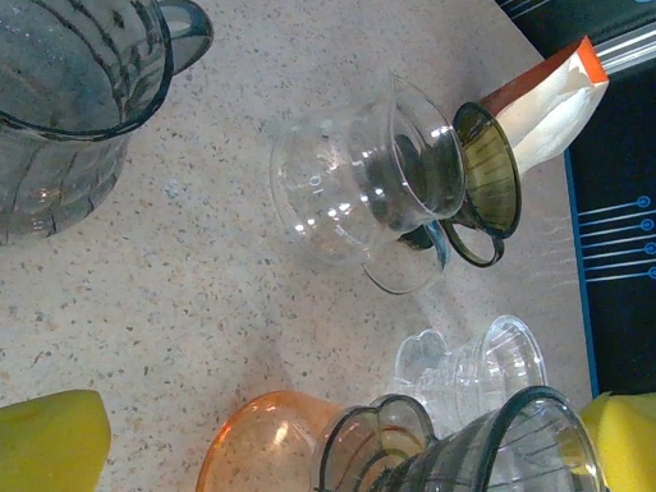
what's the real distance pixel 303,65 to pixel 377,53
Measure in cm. 10.6 cm
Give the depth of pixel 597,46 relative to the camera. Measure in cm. 79.6 cm
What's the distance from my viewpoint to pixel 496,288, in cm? 52.7 cm
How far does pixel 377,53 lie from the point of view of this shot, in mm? 441 mm
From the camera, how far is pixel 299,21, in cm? 37.2 cm
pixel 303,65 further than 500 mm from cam No
